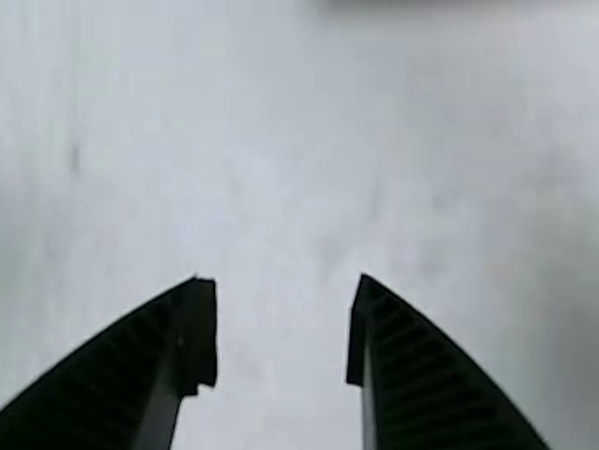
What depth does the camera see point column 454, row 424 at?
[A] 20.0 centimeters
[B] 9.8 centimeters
[B]
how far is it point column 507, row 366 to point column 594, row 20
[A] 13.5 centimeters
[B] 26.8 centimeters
[A]
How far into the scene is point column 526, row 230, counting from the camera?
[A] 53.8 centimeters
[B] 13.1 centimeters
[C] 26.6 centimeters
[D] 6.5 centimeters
[C]
